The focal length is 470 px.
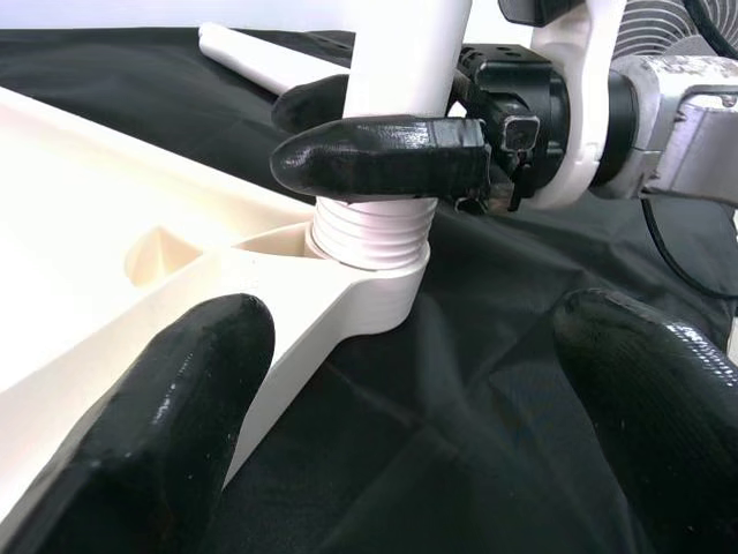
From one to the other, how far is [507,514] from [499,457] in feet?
0.066

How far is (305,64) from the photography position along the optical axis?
1.357 ft

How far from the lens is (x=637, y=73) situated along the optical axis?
175 millimetres

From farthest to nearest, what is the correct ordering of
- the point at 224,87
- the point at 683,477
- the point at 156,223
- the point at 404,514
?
the point at 224,87 → the point at 156,223 → the point at 404,514 → the point at 683,477

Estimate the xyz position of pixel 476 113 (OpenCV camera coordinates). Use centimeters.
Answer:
(3.6, -5.7, 16.7)

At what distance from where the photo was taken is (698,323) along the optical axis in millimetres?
256

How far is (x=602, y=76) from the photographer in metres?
0.159

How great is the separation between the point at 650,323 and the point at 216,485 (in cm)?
7.1

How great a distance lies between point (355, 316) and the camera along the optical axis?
19.7cm

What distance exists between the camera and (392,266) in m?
0.192

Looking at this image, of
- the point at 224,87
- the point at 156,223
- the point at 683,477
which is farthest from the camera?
the point at 224,87

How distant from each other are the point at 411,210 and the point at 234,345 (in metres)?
0.112

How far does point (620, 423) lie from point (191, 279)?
142mm

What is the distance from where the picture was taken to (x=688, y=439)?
62mm

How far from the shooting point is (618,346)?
0.077 metres

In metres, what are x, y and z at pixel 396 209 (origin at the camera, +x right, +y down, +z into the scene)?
(0.008, -0.024, 0.174)

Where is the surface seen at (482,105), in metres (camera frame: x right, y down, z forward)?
(0.038, -0.059, 0.165)

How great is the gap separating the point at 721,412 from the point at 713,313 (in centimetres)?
25.1

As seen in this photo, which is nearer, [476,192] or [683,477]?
[683,477]

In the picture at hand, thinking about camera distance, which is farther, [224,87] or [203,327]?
[224,87]

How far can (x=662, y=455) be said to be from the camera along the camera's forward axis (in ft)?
0.219

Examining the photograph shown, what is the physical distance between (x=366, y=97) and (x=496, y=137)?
4.7cm
